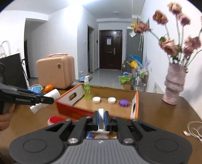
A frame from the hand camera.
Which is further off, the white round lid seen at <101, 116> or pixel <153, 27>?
pixel <153, 27>
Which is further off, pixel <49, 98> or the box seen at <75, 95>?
box seen at <75, 95>
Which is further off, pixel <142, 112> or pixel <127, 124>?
pixel <142, 112>
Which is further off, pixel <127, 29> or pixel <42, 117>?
pixel <127, 29>
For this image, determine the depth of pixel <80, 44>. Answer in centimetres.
280.9
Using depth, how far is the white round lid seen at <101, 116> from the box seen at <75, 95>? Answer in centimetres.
38.6
